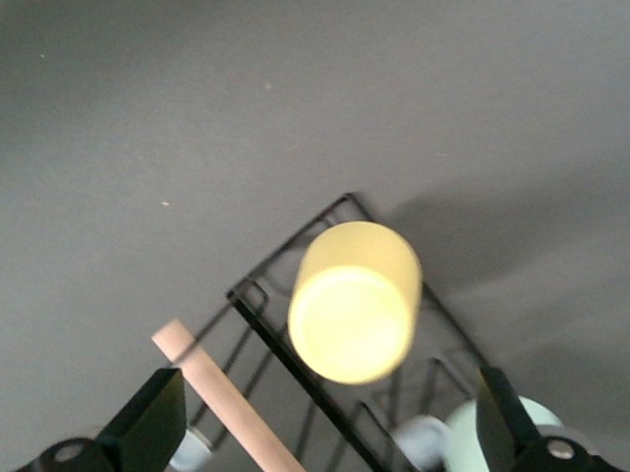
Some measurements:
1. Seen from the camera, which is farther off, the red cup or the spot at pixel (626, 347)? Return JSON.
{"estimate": null}
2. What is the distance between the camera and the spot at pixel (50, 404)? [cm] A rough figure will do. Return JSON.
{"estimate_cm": 48}
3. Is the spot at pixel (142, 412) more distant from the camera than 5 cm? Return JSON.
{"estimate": true}
